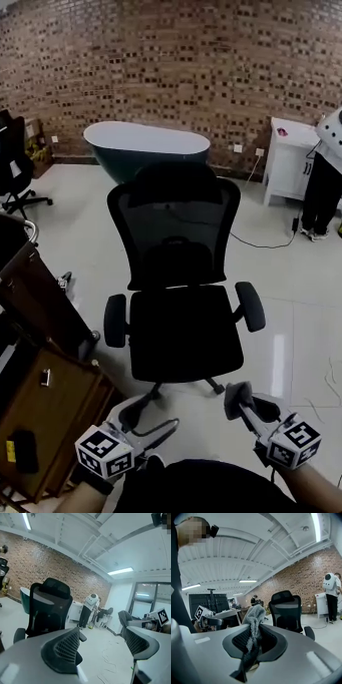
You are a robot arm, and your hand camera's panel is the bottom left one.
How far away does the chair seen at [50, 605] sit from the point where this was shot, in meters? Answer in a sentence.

The chair seen at [50, 605] has a depth from the camera of 0.73 metres.

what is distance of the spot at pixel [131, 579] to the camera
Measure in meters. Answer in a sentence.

The range from the camera to the spot at pixel [131, 579] is 2.37 metres.

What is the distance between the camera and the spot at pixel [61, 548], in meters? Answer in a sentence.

The distance from the camera to the spot at pixel [61, 548] is 2.30 metres.

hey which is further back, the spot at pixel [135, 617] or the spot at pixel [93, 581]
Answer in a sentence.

Of the pair the spot at pixel [135, 617] and the spot at pixel [93, 581], the one farther out is the spot at pixel [93, 581].

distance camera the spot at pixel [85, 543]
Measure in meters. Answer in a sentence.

Along the camera's viewing axis, the spot at pixel [85, 543] is 1.90 metres out.

